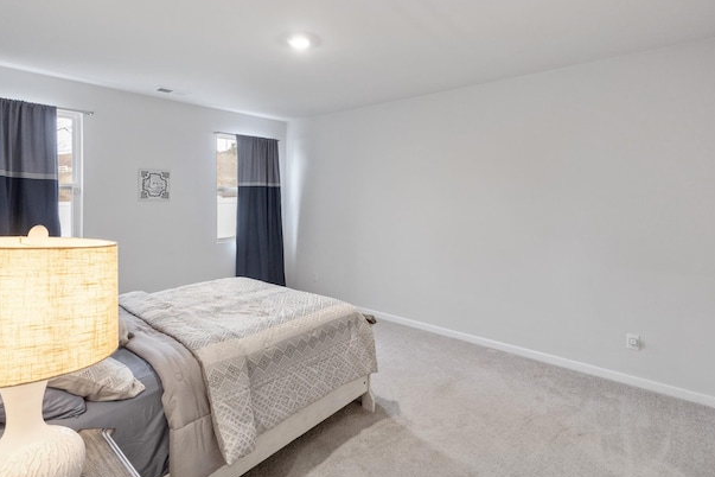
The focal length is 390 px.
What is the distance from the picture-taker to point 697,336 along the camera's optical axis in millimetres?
2693

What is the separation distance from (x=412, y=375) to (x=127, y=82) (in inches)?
139

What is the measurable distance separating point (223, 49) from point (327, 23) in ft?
2.83

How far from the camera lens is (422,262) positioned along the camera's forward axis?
4088 mm

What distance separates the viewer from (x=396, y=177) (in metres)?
4.24

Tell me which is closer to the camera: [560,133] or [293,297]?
[293,297]

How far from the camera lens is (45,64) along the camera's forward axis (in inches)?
123

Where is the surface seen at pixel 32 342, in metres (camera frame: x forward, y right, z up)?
(0.76, -0.64, -0.20)

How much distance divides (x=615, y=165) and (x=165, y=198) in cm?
415

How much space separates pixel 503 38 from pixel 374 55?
87 cm

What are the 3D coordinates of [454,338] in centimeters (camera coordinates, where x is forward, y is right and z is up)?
(385, 95, -98)

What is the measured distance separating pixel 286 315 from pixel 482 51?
88.6 inches

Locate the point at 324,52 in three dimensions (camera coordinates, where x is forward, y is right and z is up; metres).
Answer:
(2.82, -0.24, 1.32)

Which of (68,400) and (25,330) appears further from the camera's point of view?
(68,400)

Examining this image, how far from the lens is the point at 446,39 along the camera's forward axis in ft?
8.53

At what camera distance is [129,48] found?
2.75 m

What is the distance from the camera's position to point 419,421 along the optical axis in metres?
2.41

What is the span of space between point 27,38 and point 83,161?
1223 mm

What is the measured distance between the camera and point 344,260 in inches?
190

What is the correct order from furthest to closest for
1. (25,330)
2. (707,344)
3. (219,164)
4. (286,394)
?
(219,164) > (707,344) > (286,394) > (25,330)

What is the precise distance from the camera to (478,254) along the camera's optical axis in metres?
3.69

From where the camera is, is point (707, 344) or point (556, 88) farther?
point (556, 88)

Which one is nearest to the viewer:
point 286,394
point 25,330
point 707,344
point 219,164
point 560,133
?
point 25,330
